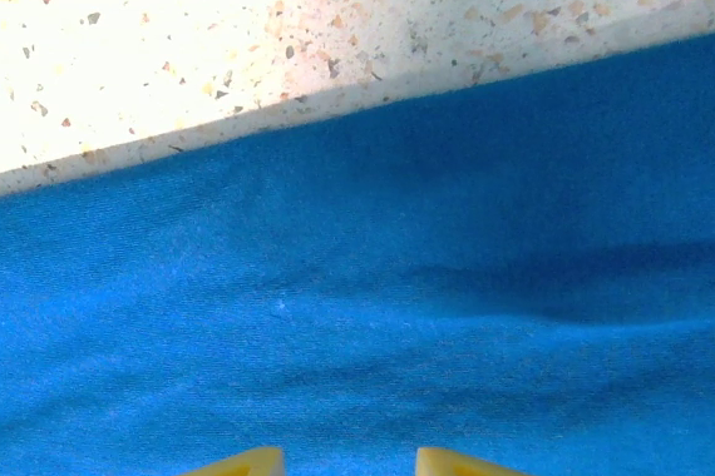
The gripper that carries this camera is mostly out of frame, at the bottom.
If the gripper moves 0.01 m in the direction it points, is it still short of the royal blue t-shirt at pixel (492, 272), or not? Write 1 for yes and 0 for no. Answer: 1
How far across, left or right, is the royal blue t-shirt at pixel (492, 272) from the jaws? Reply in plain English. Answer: I'd say 0.032 m to the right.
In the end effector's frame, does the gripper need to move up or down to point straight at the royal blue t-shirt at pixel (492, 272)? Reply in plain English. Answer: Move up.
